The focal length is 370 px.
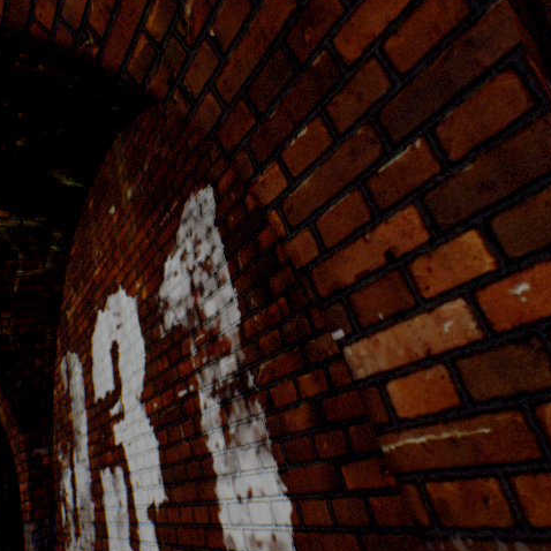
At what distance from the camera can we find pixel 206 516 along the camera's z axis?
1.71 m

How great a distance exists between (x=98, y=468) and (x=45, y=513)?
5.43ft

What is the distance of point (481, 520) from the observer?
2.00 ft

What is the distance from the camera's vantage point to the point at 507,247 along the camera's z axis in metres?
0.55

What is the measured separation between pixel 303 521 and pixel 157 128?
211cm

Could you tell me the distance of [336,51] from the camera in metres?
0.72

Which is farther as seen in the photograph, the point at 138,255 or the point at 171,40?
the point at 138,255

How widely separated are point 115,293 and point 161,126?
1.24m

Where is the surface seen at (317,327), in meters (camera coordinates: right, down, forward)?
(0.14, 0.17, 1.19)

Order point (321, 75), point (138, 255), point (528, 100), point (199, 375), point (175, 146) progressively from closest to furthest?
1. point (528, 100)
2. point (321, 75)
3. point (199, 375)
4. point (175, 146)
5. point (138, 255)

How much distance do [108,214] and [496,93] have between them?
2.87m

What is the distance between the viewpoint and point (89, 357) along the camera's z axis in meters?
3.21

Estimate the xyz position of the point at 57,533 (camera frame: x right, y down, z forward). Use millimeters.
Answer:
(-2168, 2556, 3927)

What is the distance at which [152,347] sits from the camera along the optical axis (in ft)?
7.23

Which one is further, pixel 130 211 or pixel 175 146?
pixel 130 211

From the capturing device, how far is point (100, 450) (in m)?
2.91

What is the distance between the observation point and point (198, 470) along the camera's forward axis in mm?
1768

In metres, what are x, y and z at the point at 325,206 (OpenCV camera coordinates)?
(0.11, -0.15, 0.80)

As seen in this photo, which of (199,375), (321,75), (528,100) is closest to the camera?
(528,100)

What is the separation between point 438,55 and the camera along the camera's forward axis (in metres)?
0.59

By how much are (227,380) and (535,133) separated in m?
1.39

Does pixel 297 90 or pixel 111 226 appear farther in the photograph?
pixel 111 226

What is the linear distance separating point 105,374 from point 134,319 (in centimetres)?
72
